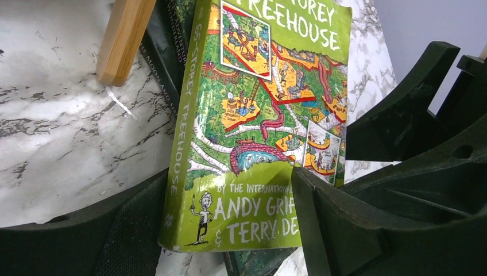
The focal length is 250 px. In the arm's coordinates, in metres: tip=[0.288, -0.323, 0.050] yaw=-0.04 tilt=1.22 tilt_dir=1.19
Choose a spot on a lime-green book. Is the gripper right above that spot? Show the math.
Lime-green book: at (261, 125)
Where the gripper would land: (233, 172)
Error right in the picture ≈ 0.006 m
Error up in the picture ≈ 0.026 m
Picture right, in the arm's axes = (cos(yaw), sin(yaw)) = (cos(-0.04), sin(-0.04)) = (0.999, -0.040)
Picture up, in the arm's axes = (-sin(yaw), cos(yaw)) = (0.040, 0.999)
Move = error right × picture right + error up × picture up = 0.006 × (0.999, -0.040) + 0.026 × (0.040, 0.999) = (0.007, 0.026) m
Goal = tip + move = (0.288, -0.323) + (0.007, 0.026) = (0.295, -0.297) m
Length of the move = √(0.007² + 0.026²) = 0.027 m
Lined up (within 0.02 m)? 0.027 ≥ 0.02, so no
